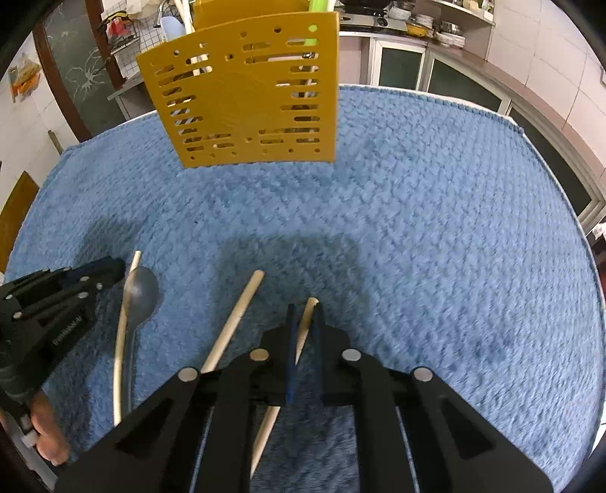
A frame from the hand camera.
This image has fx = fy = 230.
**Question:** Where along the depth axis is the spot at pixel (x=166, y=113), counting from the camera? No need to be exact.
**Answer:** 149 mm

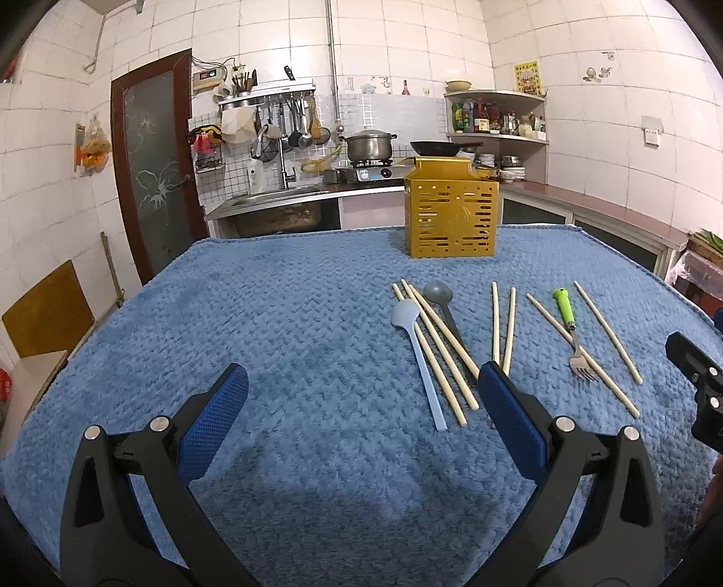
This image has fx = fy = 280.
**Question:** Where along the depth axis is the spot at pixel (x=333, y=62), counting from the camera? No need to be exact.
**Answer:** 1350 mm

